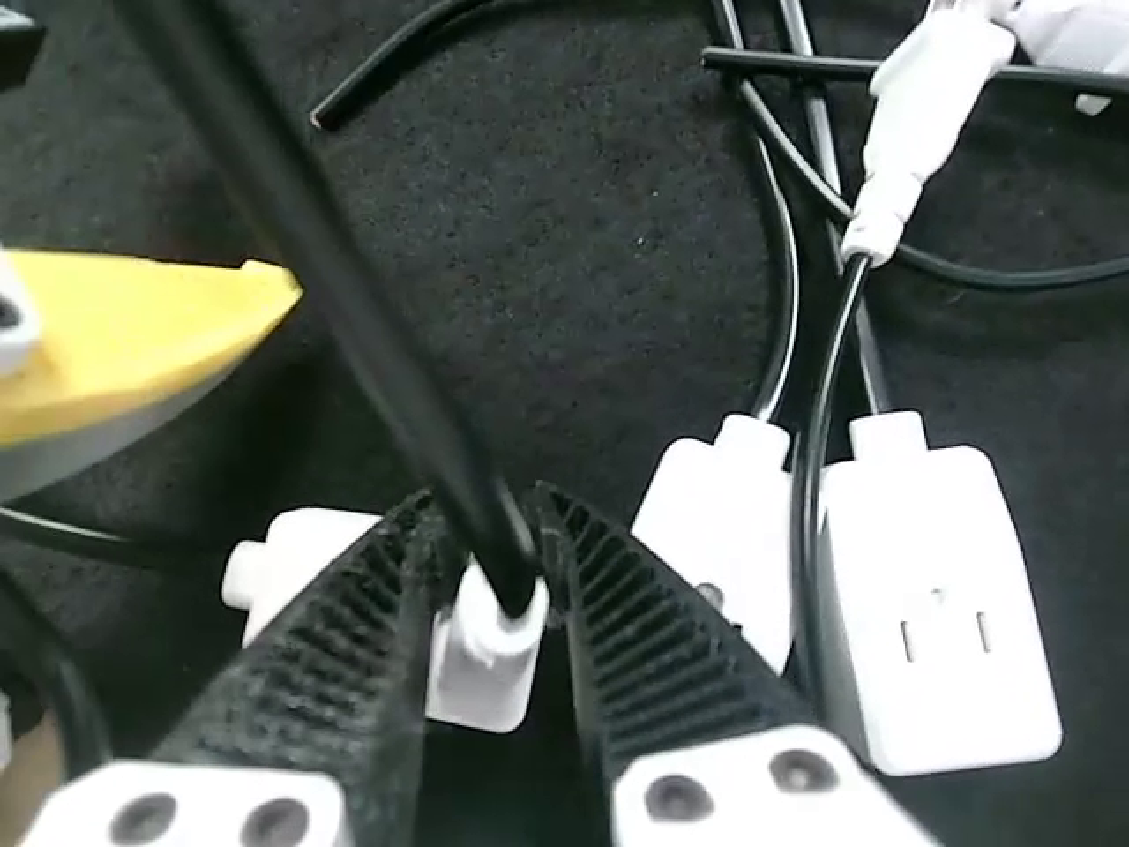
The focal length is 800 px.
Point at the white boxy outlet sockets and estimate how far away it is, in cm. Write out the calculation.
Position in the image: (935, 599)
Endpoints: (894, 414), (953, 769)
Size in pixels = √((953 - 894)² + (769 - 414)²) = 360 px
Physical size ≈ 5.9 cm
Distance = focal length · physical size / size in pixels = 800 · 5.9 / 360 = 13.1 cm
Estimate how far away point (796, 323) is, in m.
0.15
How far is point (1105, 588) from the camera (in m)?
0.14
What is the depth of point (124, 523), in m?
0.16
